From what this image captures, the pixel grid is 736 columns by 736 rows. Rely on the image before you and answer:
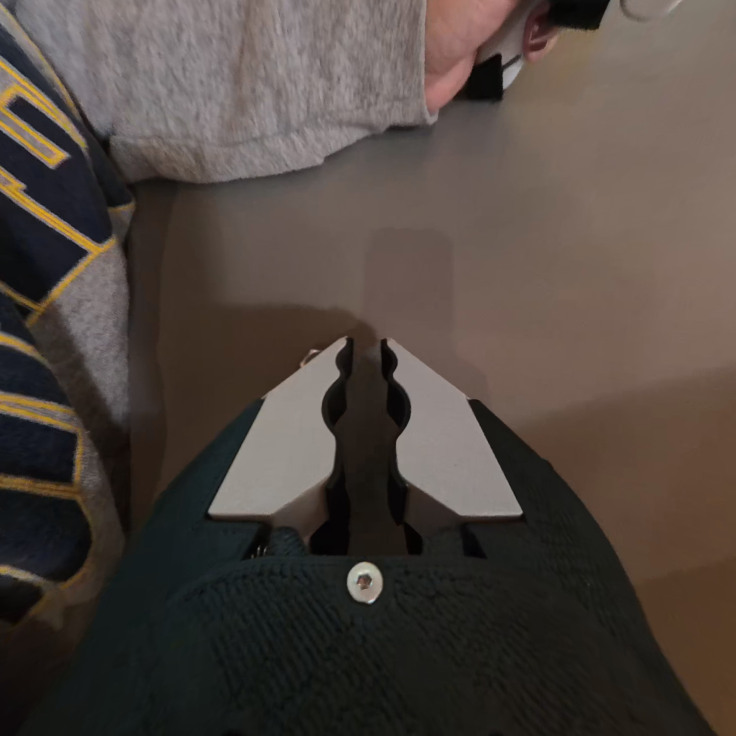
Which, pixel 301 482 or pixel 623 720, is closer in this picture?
pixel 623 720

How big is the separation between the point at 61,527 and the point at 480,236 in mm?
233

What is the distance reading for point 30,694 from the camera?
0.131 meters

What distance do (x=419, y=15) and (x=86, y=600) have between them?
0.295m

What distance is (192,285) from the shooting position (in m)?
0.187

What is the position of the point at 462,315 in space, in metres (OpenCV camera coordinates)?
(0.050, -0.028, 0.163)

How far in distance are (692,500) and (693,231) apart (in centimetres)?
13.6

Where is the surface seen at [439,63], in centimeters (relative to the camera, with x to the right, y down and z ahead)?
(3.6, -15.5, 15.7)

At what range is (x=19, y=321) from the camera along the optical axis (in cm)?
12.4

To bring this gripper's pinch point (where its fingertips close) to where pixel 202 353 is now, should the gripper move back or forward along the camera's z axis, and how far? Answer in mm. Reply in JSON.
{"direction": "forward", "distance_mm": 20}

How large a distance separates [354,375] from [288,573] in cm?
11.3

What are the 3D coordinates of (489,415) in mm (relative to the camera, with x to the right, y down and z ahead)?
(35, 14, 90)

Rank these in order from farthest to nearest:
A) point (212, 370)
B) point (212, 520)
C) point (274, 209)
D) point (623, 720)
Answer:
point (274, 209) > point (212, 370) > point (212, 520) > point (623, 720)

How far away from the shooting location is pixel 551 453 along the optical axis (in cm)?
13.9

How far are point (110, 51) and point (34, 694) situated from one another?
30.9 centimetres

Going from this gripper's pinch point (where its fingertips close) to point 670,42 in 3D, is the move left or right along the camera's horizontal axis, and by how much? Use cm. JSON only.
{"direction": "right", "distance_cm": 19.7}

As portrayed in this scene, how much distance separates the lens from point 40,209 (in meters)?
0.144

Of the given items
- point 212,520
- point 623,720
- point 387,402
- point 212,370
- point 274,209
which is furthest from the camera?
point 274,209

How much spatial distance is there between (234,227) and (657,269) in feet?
0.787

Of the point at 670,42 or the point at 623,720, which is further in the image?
the point at 670,42

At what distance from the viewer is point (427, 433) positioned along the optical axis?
83 millimetres

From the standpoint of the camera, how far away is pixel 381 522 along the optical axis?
0.456 feet

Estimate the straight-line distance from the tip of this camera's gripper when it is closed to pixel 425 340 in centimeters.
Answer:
3.1

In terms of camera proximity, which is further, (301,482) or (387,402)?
(387,402)

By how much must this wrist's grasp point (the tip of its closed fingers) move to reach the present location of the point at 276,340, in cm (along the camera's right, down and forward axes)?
(-5.0, -0.2, 1.7)

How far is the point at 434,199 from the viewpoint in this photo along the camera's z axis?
0.610 feet

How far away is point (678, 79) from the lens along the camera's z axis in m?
0.191
